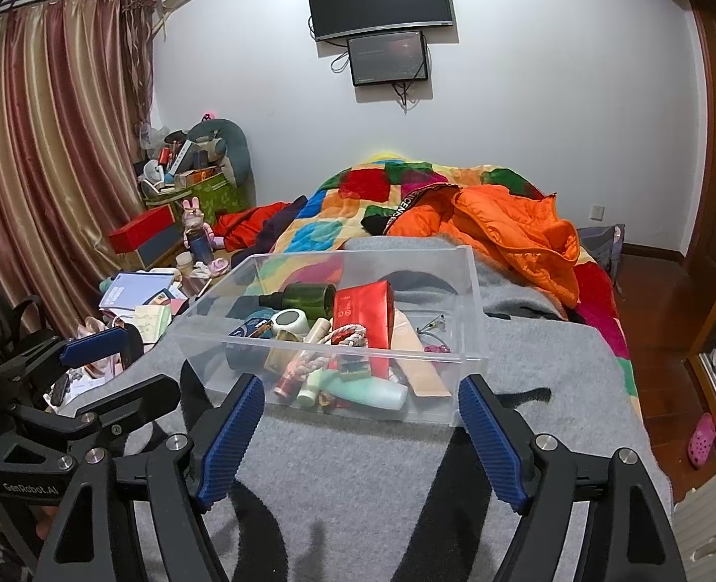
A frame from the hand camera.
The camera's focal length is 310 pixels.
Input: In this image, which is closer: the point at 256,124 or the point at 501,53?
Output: the point at 501,53
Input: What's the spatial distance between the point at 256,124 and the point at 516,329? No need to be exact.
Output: 195cm
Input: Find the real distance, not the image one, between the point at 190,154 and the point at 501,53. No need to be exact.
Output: 190cm
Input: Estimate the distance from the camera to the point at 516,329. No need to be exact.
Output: 28cm
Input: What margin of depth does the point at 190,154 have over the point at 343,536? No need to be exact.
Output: 148cm
